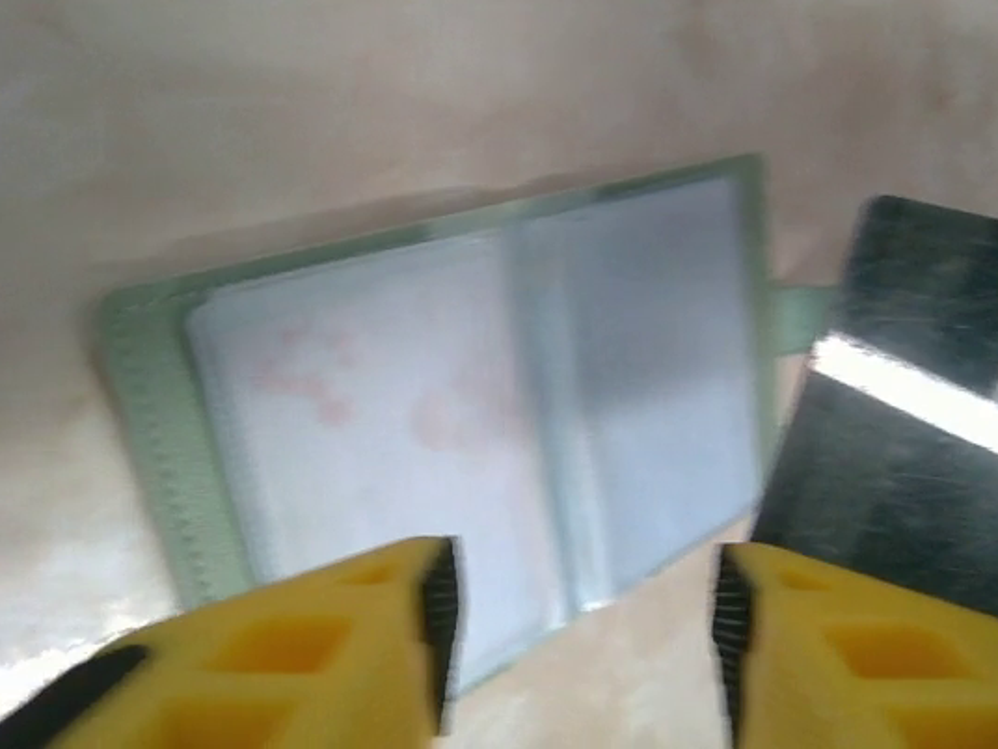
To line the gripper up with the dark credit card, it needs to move 6.1 centimetres right.
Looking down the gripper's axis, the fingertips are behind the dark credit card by 3.1 centimetres.
